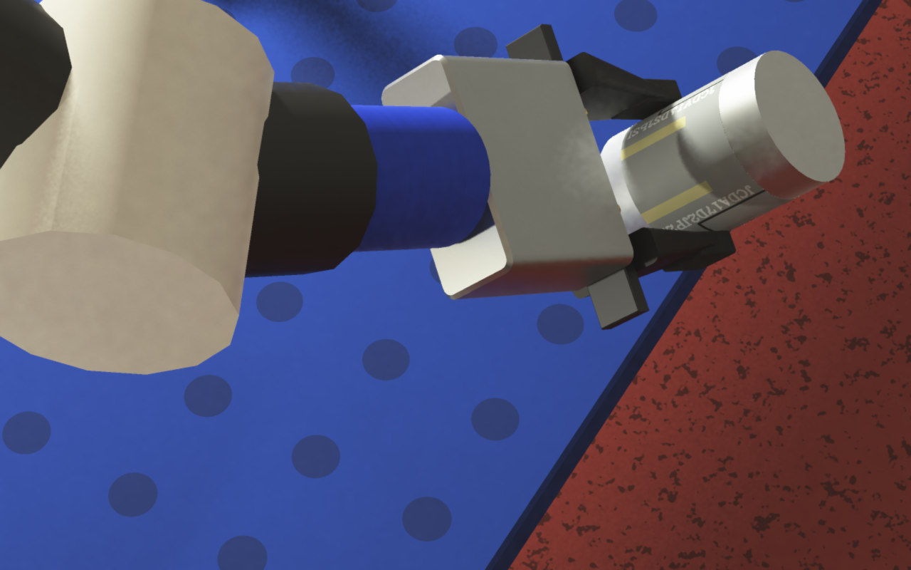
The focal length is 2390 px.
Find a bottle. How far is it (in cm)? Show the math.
Position in the image: (728, 149)
Endpoints: (691, 93), (755, 217)
Size in pixels = √((755 - 691)² + (217 - 93)²) = 140 px
True size ≈ 4.7 cm
Depth = focal length × true size / size in pixels = 2390 × 4.7 / 140 = 80.2 cm
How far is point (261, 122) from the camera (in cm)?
63.6
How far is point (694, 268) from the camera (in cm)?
82.0
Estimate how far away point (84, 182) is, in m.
0.59
